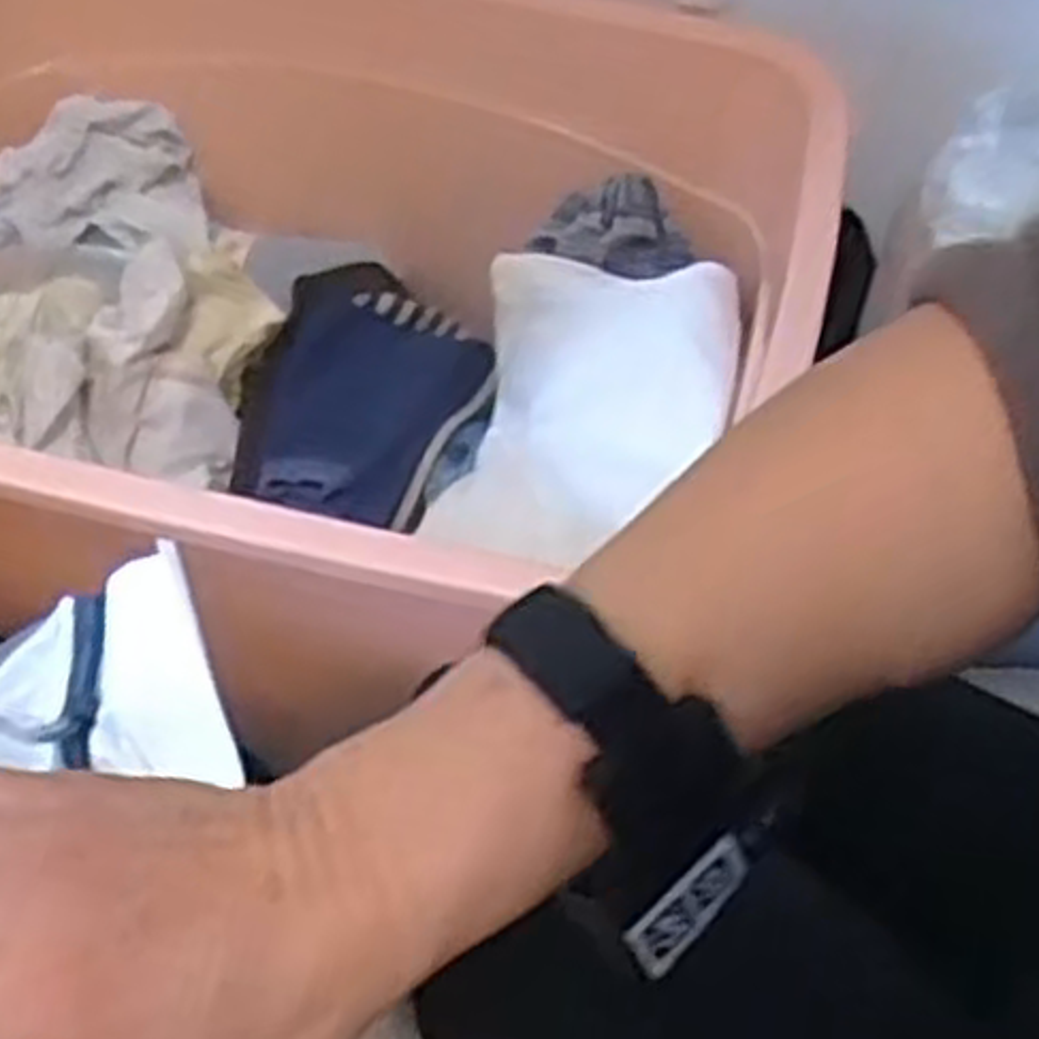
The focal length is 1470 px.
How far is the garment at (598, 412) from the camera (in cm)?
104.0
